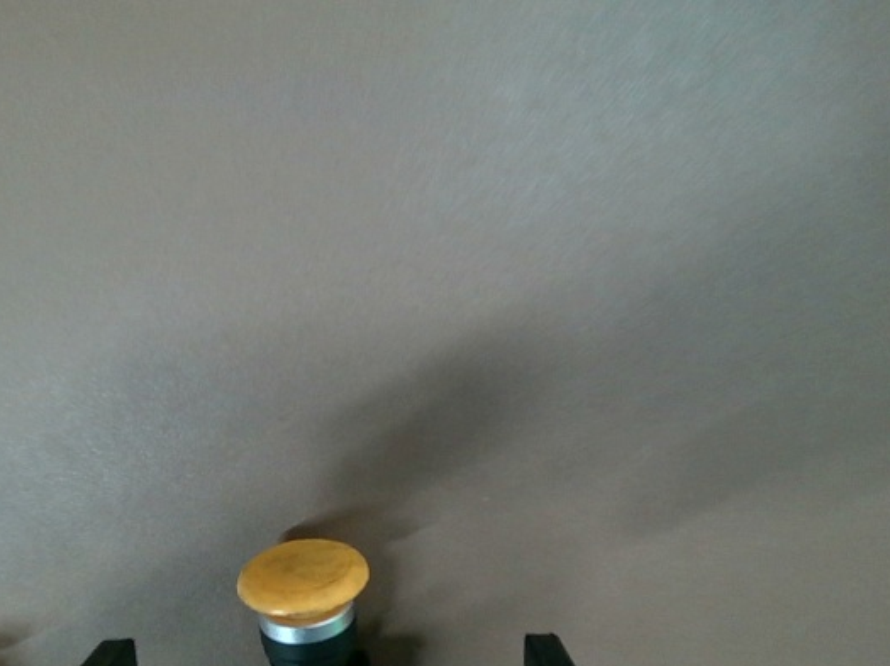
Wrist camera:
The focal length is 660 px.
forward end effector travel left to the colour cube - No colour cube visible.
black yellow-capped button pixel - 302,580
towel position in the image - No towel in this image.
